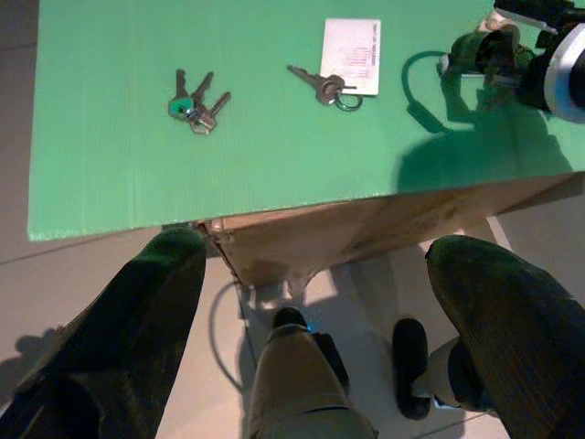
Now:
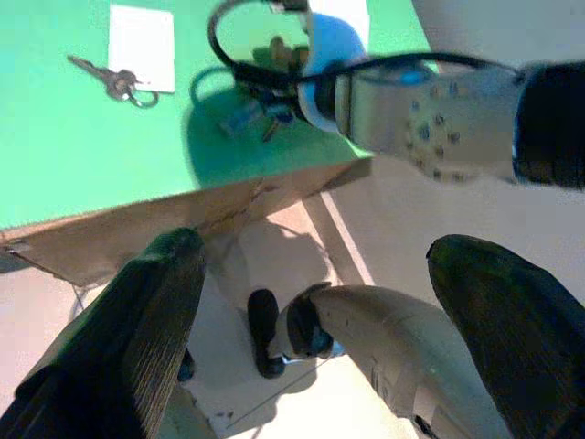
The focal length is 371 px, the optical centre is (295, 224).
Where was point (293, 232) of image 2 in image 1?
hidden
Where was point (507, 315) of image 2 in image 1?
on the gripper
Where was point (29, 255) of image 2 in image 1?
[226, 248]
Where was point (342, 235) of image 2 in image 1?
hidden
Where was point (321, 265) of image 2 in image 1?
hidden
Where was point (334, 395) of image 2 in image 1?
out of view
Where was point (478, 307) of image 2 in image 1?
on the gripper
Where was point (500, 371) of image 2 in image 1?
on the gripper
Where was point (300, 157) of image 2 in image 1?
[507, 169]
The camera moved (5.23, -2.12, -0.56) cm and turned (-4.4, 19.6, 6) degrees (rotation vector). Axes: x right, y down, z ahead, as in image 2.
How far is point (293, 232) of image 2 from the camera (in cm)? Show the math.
Match in image 1: hidden, so can't triangulate
Depth ≈ 84.8 cm
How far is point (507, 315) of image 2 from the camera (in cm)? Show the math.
Match in image 1: it moves with the camera, so can't triangulate
Depth ≈ 7.3 cm
